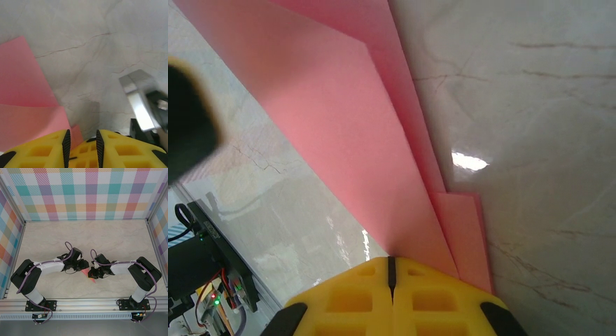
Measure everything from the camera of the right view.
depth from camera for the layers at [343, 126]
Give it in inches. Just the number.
3.0
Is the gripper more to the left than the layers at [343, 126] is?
no
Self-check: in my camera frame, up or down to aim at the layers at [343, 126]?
up
